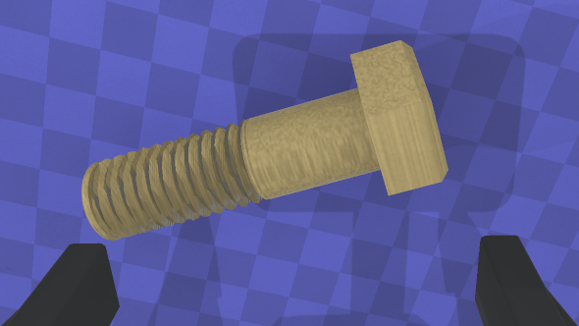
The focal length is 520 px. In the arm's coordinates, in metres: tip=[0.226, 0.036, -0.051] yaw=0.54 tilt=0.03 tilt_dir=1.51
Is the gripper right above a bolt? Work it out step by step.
Bolt: pixel (278, 152)
Spot straight below the gripper: (302, 187)
Offset right in the image ≈ -0.005 m
Offset up in the image ≈ 0.009 m
Image right, in the arm's axes = (cos(yaw), sin(yaw)) = (cos(0.54), sin(0.54)) = (0.858, 0.514)
Image up, in the arm's axes = (-sin(yaw), cos(yaw)) = (-0.514, 0.858)
Move = offset right * image right + offset up * image up = -0.005 * (0.858, 0.514) + 0.009 * (-0.514, 0.858) = (-0.009, 0.005) m
New position = tip + move = (0.226, 0.036) + (-0.009, 0.005) = (0.217, 0.041) m
Length of the move = sqrt((-0.009)^2 + 0.005^2) = 0.010 m
Lined up (within 0.02 m)? 0.010 < 0.02, so yes
